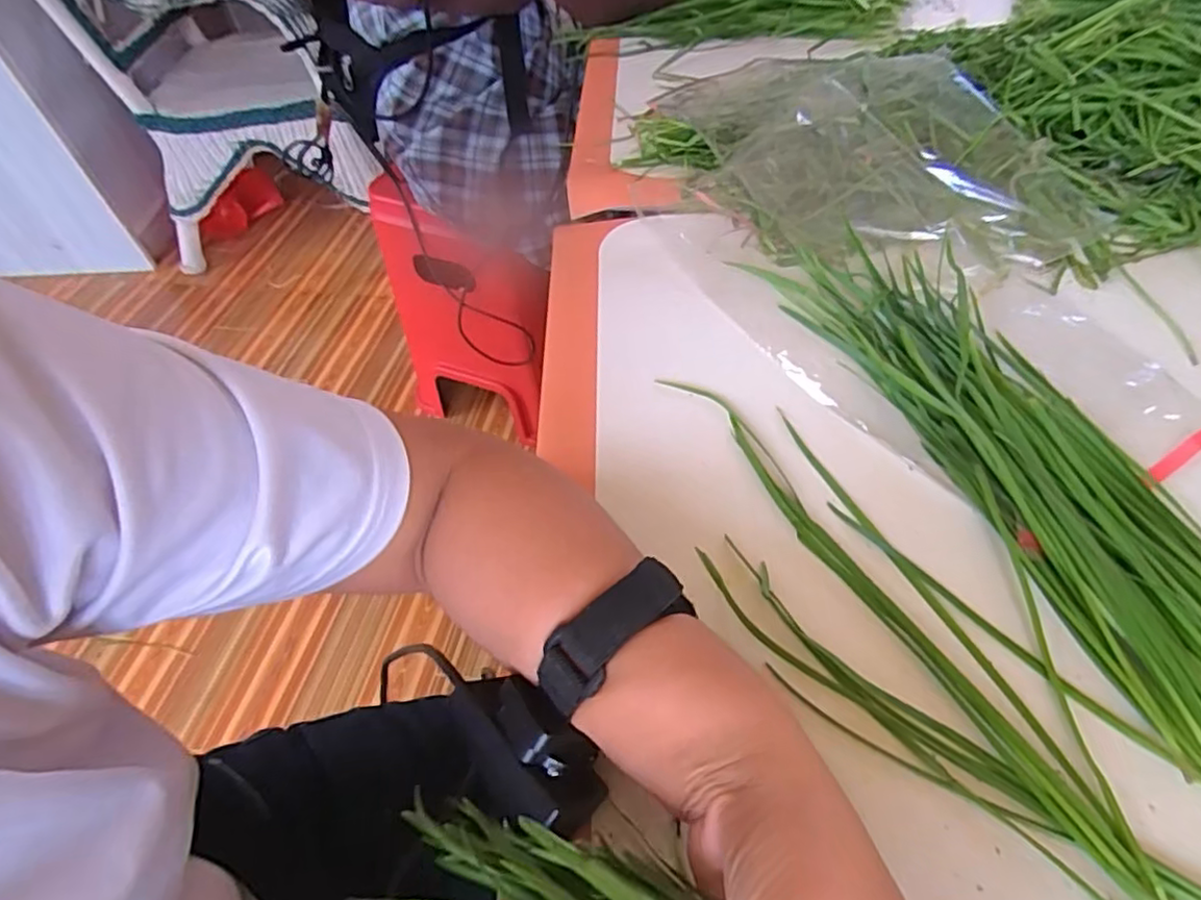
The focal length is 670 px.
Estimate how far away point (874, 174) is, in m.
0.525
